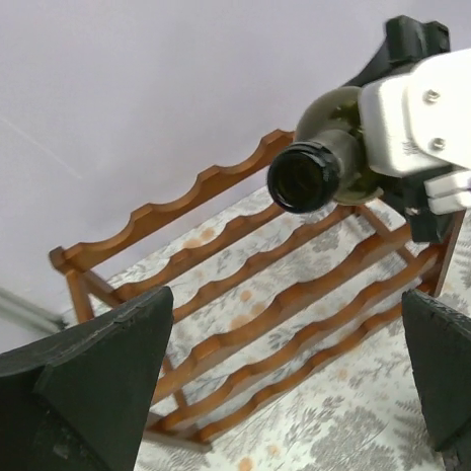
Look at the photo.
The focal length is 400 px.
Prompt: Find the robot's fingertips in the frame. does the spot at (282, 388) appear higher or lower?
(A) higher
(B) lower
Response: B

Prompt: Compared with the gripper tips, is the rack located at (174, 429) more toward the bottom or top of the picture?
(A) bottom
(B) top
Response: A

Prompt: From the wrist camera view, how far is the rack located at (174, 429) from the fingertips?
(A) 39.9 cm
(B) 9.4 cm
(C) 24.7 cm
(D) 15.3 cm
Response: A

